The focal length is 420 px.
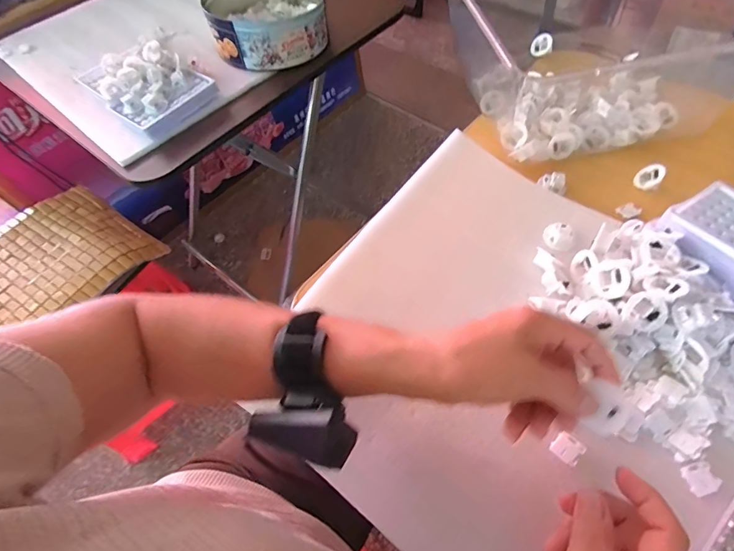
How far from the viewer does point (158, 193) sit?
1.299 metres

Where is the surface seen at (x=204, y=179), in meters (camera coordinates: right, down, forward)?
(-0.516, -0.311, 1.389)

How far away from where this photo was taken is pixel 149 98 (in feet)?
2.009

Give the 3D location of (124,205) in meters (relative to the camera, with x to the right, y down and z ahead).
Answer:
(-0.682, -0.204, 1.251)

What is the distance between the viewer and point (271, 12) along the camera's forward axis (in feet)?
2.418

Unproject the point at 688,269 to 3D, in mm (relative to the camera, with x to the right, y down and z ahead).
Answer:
(286, -6, 353)

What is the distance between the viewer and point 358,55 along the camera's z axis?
1685mm

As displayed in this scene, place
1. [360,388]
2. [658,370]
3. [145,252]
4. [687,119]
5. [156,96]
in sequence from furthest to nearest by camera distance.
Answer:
[145,252] > [156,96] > [687,119] > [658,370] > [360,388]

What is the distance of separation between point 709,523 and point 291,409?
0.300m

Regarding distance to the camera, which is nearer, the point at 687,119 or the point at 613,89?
the point at 687,119

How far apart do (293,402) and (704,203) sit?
0.417 meters

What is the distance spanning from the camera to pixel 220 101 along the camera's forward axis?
656mm

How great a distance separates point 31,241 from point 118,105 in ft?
1.392

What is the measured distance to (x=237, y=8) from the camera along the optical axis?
73.4 cm

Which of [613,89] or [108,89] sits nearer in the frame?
[613,89]

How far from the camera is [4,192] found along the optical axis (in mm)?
1146

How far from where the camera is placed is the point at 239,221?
1.414 meters

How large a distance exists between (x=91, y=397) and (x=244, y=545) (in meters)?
0.140

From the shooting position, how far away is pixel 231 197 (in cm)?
149.1

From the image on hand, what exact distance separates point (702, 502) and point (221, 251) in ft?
4.422

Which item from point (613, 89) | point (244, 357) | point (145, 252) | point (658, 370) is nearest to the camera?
point (244, 357)

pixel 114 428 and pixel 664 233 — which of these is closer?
pixel 114 428

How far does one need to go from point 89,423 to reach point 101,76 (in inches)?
23.09
